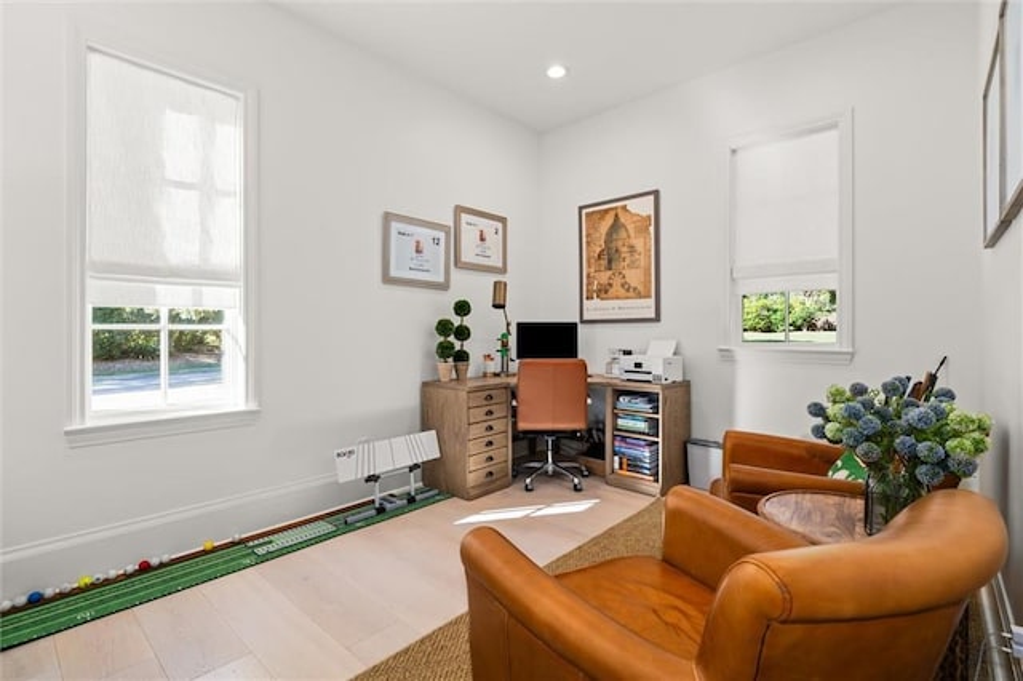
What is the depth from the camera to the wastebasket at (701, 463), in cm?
352.3
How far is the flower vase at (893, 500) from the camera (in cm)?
135.0
